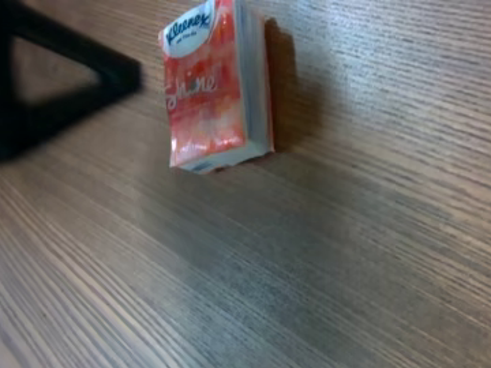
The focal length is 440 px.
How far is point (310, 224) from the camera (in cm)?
20.6
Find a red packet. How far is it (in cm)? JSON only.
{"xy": [213, 41], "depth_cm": 19.9}
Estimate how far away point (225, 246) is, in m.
0.234
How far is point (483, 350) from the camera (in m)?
0.165
